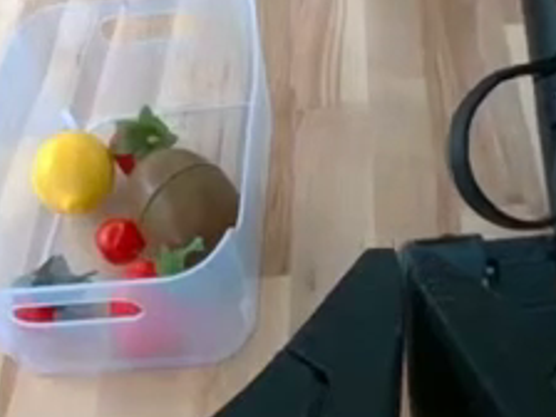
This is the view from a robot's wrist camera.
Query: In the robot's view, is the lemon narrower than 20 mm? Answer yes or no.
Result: No
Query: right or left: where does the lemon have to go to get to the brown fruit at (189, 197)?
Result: right
